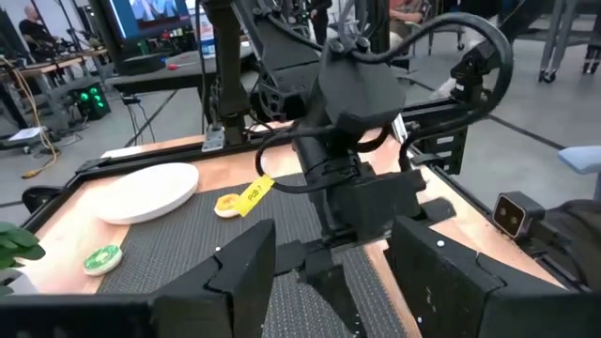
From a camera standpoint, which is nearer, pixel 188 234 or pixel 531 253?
pixel 531 253

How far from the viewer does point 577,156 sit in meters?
0.53

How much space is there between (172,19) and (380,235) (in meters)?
1.47

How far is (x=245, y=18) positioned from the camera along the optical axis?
1.150 ft

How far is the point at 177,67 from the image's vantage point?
43.73 inches

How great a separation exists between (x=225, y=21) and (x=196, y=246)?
35.4cm

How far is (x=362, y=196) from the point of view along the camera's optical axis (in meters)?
0.23

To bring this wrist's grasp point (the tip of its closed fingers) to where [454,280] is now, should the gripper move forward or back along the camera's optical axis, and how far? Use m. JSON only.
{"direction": "back", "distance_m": 0.041}

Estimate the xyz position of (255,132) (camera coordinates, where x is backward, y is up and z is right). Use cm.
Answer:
(-76.8, 10.0, -11.9)

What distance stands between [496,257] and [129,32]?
1.24m

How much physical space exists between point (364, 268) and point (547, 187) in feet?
6.99

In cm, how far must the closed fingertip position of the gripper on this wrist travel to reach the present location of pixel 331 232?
15.9

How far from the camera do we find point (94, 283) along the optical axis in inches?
16.15

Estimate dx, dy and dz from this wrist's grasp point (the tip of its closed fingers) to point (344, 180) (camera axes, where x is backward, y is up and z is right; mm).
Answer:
(-155, 12, 26)

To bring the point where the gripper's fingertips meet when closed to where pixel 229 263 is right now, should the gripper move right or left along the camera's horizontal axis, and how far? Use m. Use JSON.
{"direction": "left", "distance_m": 0.027}

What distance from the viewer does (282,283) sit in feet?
1.22

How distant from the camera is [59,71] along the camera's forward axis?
164.53 inches

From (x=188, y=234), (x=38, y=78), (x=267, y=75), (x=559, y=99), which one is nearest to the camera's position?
(x=267, y=75)

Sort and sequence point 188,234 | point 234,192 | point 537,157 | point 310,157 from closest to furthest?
1. point 310,157
2. point 188,234
3. point 234,192
4. point 537,157

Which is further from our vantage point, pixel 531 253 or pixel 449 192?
pixel 449 192

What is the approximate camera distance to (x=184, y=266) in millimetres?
417

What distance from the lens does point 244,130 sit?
74.6 centimetres

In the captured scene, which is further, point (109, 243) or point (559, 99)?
point (559, 99)

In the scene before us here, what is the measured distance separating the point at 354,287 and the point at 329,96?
9.24 inches

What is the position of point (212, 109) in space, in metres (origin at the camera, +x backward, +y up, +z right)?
(-0.698, 0.145, -0.207)

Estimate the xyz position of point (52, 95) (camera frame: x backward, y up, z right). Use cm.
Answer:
(-396.9, 101.7, -330.9)

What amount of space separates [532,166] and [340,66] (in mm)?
2488
